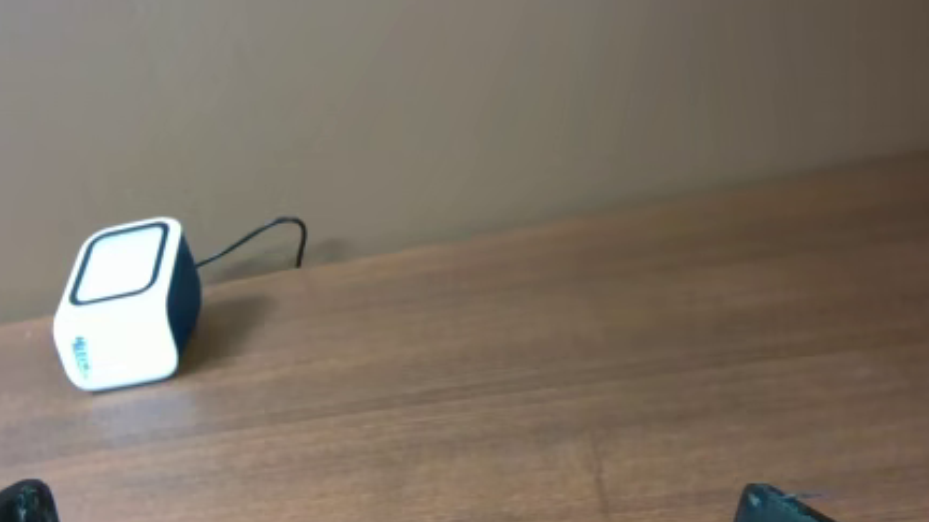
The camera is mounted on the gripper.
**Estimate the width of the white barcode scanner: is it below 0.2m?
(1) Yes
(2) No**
1

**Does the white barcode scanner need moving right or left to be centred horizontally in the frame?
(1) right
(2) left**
1

